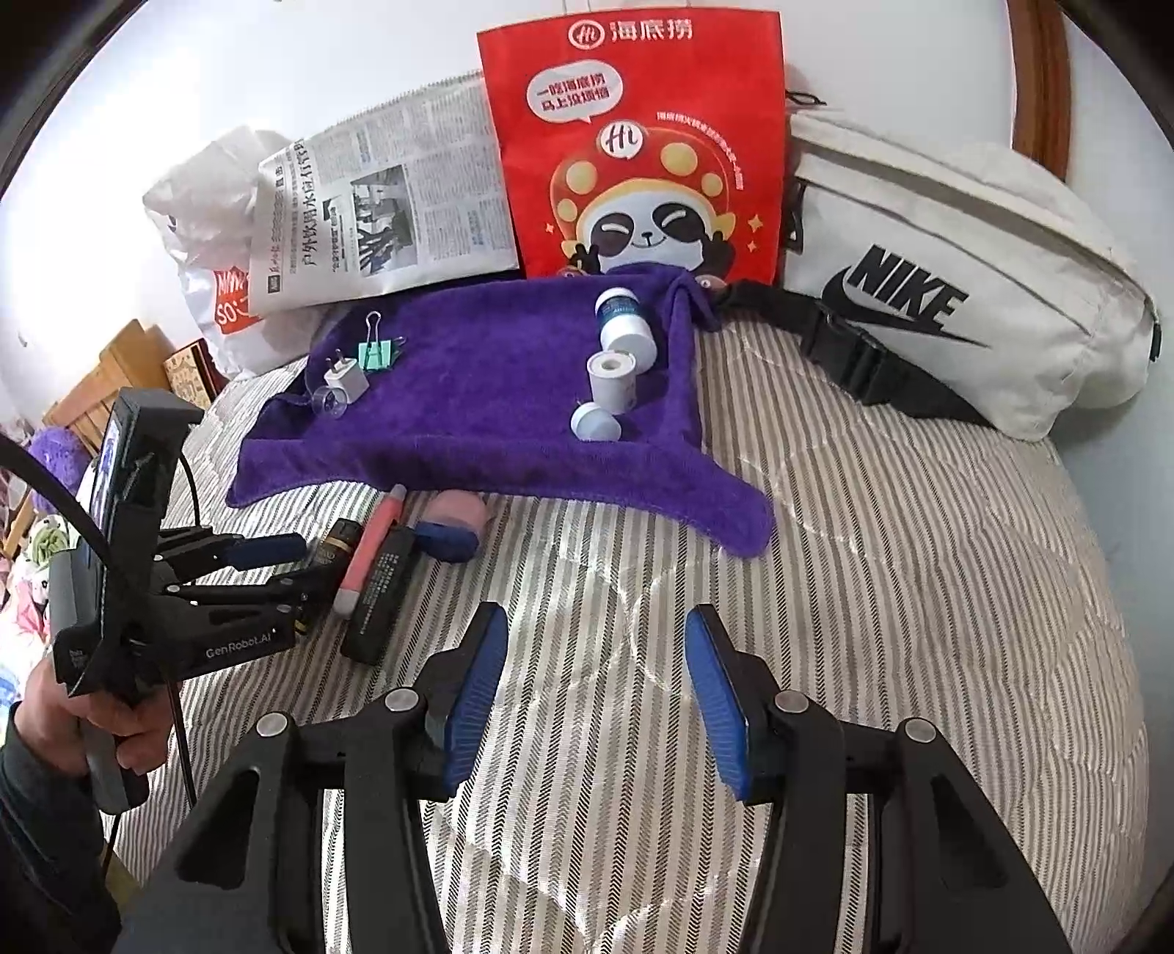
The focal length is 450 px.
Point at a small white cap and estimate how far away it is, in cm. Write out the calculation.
Position in the image: (593, 422)
Edges: (570, 421), (618, 421)
Apparent span = 618 - 570 = 48 px
Physical span ≈ 2.7 cm
Distance = focal length * physical span / apparent span = 450 * 2.7 / 48 = 25.3 cm
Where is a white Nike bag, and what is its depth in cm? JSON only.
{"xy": [894, 263], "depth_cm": 23.5}
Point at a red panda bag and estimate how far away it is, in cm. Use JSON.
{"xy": [642, 127], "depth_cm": 25.4}
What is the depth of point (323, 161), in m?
0.278
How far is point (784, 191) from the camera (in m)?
0.274
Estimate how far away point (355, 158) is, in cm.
28.1
